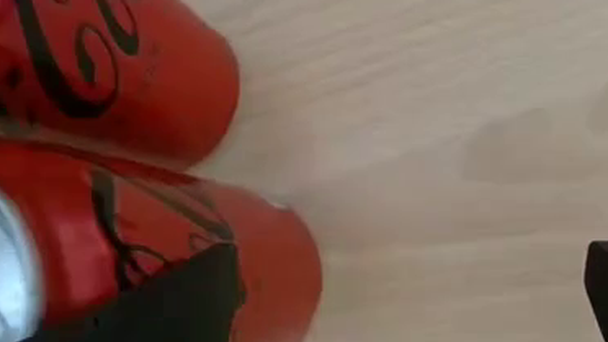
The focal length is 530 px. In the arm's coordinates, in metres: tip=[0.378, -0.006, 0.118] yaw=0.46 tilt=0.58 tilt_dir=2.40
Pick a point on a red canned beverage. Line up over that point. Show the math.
Red canned beverage: at (22, 41)
Spot straight below the gripper: (452, 263)
Error right in the picture ≈ -0.080 m
Error up in the picture ≈ 0.045 m
Picture right, in the arm's axes = (cos(yaw), sin(yaw)) = (cos(0.46), sin(0.46)) = (0.896, 0.444)
Picture up, in the arm's axes = (-sin(yaw), cos(yaw)) = (-0.444, 0.896)
Move = error right × picture right + error up × picture up = -0.080 × (0.896, 0.444) + 0.045 × (-0.444, 0.896) = (-0.092, 0.005) m
Goal = tip + move = (0.378, -0.006) + (-0.092, 0.005) = (0.286, -0.001) m
Length of the move = √((-0.092)² + 0.005²) = 0.092 m
Lined up before the move (within 0.02 m)? 0.092 ≥ 0.02, so no
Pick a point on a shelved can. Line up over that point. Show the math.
Shelved can: at (10, 231)
Spot straight below the gripper: (452, 263)
Error right in the picture ≈ -0.056 m
Error up in the picture ≈ 0.003 m
Picture right, in the arm's axes = (cos(yaw), sin(yaw)) = (cos(0.46), sin(0.46)) = (0.896, 0.444)
Picture up, in the arm's axes = (-sin(yaw), cos(yaw)) = (-0.444, 0.896)
Move = error right × picture right + error up × picture up = -0.056 × (0.896, 0.444) + 0.003 × (-0.444, 0.896) = (-0.052, -0.022) m
Goal = tip + move = (0.378, -0.006) + (-0.052, -0.022) = (0.326, -0.028) m
Length of the move = √((-0.052)² + (-0.022)²) = 0.056 m
Lined up before the move (within 0.02 m)? 0.056 ≥ 0.02, so no
